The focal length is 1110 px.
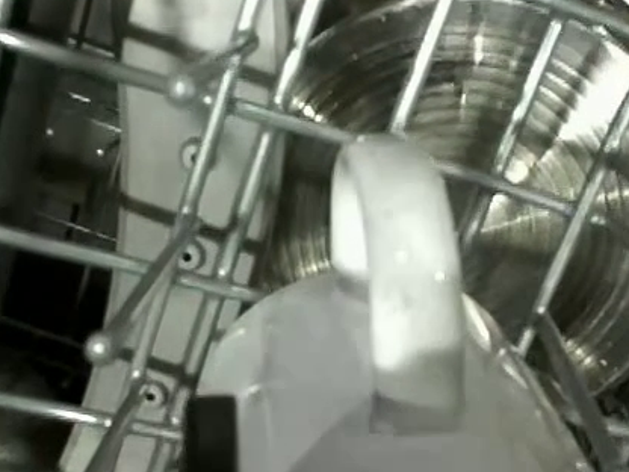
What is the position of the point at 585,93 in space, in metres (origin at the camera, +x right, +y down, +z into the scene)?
(0.102, -0.053, 0.433)

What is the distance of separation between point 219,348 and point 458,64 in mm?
218

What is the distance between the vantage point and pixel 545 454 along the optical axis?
181 millimetres

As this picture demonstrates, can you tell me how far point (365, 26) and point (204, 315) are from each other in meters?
0.193

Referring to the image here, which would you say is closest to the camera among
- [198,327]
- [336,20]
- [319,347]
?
[319,347]

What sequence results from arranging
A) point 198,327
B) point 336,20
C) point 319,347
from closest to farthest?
point 319,347, point 198,327, point 336,20

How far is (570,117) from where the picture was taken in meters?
0.436

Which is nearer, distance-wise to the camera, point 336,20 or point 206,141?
point 206,141

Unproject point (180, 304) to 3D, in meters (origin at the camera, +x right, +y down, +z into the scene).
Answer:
(-0.035, 0.018, 0.291)

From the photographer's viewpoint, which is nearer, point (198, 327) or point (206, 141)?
point (206, 141)

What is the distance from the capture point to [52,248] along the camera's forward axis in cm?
24.2

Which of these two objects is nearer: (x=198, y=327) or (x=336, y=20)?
(x=198, y=327)

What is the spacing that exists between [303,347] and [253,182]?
0.053m

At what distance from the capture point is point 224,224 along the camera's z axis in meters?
0.288

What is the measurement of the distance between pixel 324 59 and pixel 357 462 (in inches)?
11.11

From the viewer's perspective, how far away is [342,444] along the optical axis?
0.587 feet

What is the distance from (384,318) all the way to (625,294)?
0.996ft

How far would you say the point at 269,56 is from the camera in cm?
26.8

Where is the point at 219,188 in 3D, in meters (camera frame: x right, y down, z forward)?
(-0.024, -0.012, 0.283)

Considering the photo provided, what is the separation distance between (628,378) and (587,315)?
0.122ft

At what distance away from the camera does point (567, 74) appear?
0.431 metres

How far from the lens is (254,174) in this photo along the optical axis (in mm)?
254

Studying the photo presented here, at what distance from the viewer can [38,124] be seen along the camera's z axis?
25.1 centimetres
